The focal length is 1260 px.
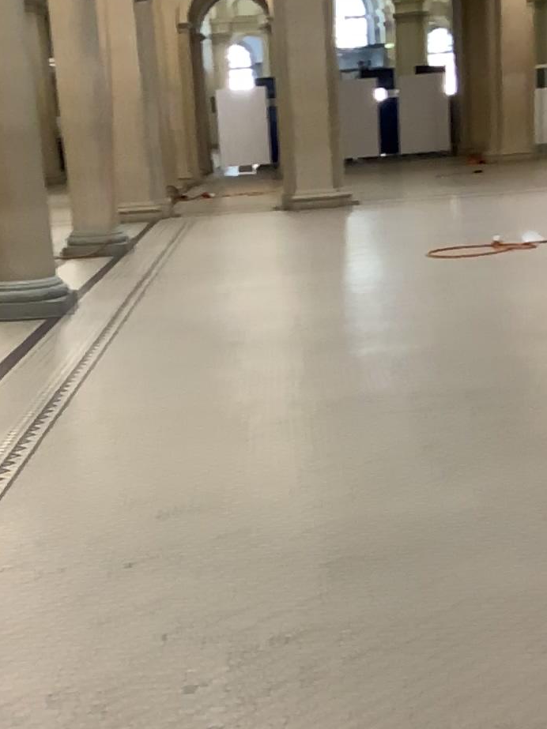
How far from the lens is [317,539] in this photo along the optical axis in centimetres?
436

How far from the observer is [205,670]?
340 centimetres

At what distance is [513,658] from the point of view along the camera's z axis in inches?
132

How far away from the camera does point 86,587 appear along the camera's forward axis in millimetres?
4058

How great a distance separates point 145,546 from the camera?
4.41 metres
